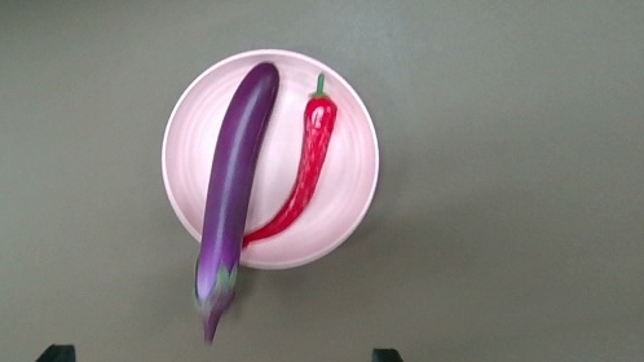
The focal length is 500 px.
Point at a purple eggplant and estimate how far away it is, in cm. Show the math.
Position in the image: (246, 117)
Endpoints: (203, 322), (258, 63)
Span in the image = sqrt((258 - 203)^2 + (322 - 63)^2) = 265 px
Physical span ≈ 23.5 cm
Distance from the camera = focal length * physical span / span in the image = 500 * 23.5 / 265 = 44.3 cm
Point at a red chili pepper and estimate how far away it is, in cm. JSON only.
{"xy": [321, 110], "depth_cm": 44.6}
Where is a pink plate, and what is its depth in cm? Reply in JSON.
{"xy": [338, 207], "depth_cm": 46.7}
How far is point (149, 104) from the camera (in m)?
0.487
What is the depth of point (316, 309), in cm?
48.6
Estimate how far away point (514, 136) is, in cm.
44.7
